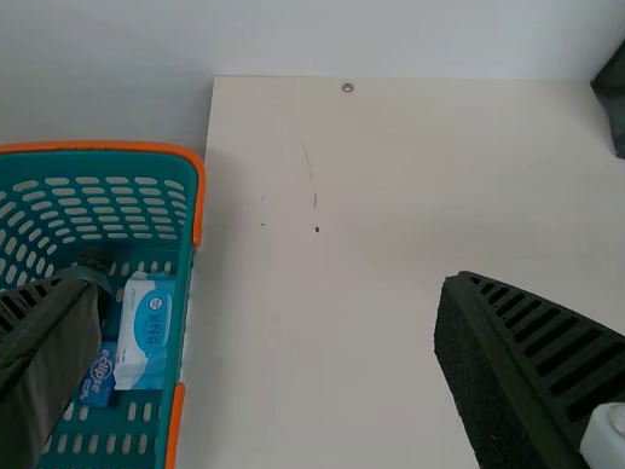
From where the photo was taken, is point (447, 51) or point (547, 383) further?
point (447, 51)

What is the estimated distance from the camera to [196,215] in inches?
17.09

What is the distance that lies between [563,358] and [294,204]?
1.458 ft

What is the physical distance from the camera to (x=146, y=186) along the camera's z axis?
54.0 centimetres

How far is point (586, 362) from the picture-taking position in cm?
8.0

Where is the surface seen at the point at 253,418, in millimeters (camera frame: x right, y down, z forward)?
(-53, 164, 414)

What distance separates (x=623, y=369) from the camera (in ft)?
0.252

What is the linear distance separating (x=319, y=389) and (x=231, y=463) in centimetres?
9.9

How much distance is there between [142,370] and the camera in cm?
52.6

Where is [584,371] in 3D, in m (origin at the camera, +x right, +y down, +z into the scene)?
(0.046, 0.023, 0.079)

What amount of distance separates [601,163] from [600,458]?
23.22 inches

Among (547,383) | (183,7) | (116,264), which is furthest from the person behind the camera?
(116,264)

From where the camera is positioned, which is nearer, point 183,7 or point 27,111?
point 183,7

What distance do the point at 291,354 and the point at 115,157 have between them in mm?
282

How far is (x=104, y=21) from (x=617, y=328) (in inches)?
24.95

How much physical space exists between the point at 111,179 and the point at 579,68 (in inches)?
23.18

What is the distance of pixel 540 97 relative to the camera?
606 millimetres

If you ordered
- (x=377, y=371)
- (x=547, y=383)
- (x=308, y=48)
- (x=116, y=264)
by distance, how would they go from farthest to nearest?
(x=116, y=264), (x=308, y=48), (x=377, y=371), (x=547, y=383)

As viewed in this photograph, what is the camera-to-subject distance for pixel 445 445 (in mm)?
409

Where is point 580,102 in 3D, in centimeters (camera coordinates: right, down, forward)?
(33.8, -16.7, 60.3)

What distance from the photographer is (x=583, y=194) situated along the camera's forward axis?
0.538 m

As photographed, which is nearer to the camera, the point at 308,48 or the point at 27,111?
the point at 308,48

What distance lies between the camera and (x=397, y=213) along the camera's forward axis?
51.9cm
